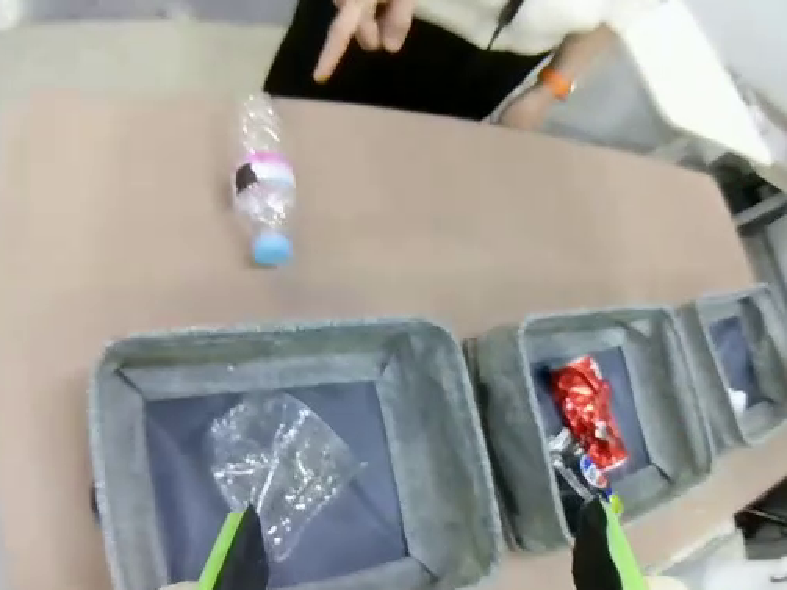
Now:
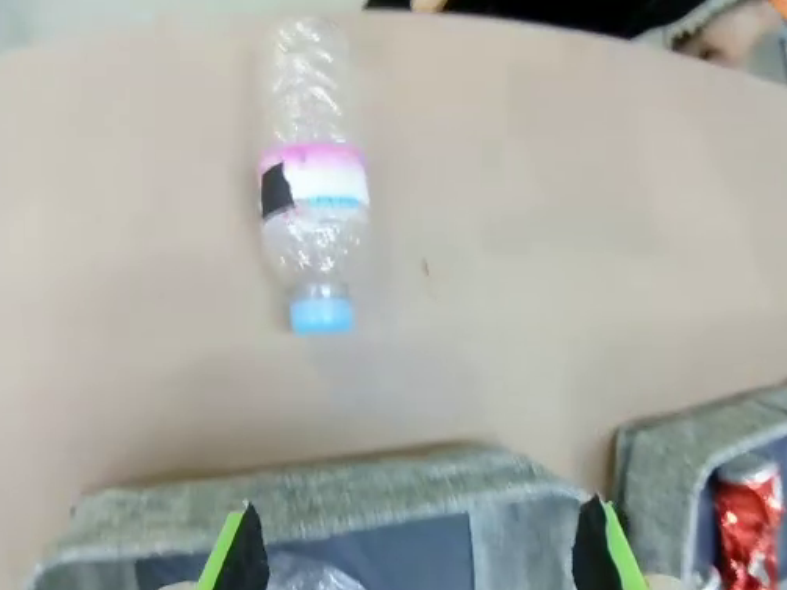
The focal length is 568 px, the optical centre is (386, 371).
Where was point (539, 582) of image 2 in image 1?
[432, 428]
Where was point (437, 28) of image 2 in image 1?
[331, 111]
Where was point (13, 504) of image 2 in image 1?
[51, 379]
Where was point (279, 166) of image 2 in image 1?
[247, 164]
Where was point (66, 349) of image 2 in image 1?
[104, 273]
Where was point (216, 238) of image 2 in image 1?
[203, 215]
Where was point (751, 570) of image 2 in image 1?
[597, 434]
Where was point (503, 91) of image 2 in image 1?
[366, 143]
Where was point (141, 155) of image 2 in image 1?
[155, 166]
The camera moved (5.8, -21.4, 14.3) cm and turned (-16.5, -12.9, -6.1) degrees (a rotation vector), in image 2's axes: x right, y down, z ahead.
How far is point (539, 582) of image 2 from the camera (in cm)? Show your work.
In image 1: (432, 428)
Lens distortion: too large to triangulate
Depth ≈ 33.2 cm
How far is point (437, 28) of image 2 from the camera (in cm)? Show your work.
In image 1: (331, 111)
Lens distortion: too large to triangulate
Depth ≈ 32.3 cm
